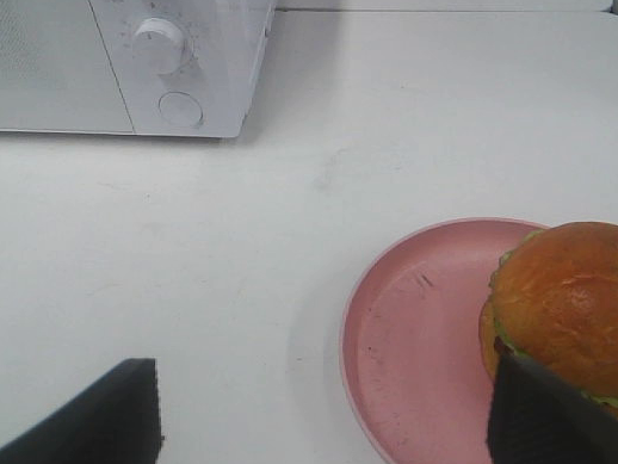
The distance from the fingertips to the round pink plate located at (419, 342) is 28.8 cm.
